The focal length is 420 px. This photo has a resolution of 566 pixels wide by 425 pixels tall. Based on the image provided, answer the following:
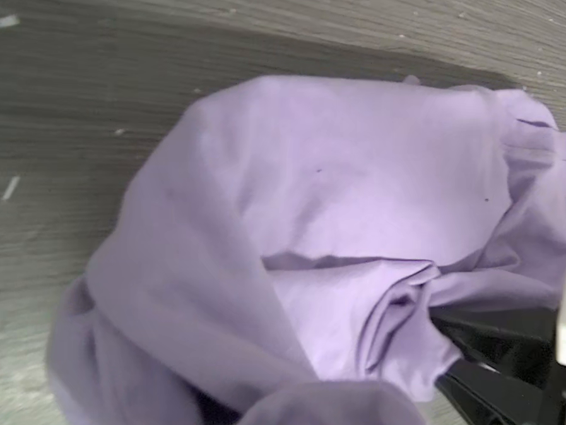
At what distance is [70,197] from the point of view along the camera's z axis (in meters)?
0.211

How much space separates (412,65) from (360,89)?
5.2 cm

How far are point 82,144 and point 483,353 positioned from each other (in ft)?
0.691

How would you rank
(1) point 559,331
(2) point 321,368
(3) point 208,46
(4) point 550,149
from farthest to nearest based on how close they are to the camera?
(4) point 550,149 → (2) point 321,368 → (3) point 208,46 → (1) point 559,331

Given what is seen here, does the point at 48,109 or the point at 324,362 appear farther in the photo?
the point at 324,362

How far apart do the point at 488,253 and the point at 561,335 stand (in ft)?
0.449

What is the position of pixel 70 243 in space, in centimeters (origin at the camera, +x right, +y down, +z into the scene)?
(-8.3, 1.3, 21.3)

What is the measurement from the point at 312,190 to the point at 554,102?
9.37 inches

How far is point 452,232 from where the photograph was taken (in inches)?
10.10

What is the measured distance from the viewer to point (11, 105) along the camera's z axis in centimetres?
20.1

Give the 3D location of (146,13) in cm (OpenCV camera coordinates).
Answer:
(-5.3, -7.8, 21.1)

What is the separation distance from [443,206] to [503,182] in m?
0.050

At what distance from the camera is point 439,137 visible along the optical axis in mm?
250

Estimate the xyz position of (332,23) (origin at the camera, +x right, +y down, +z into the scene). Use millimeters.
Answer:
(29, -97, 240)

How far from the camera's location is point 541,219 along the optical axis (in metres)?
0.263

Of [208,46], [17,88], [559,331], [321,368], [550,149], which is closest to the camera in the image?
[559,331]

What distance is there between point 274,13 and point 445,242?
155 mm

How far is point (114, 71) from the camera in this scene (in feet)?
0.689

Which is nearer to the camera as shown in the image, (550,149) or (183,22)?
(183,22)

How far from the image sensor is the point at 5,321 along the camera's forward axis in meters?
0.209

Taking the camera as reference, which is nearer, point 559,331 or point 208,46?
point 559,331

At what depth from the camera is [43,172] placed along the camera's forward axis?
0.207m

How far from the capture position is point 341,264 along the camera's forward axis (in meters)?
0.246
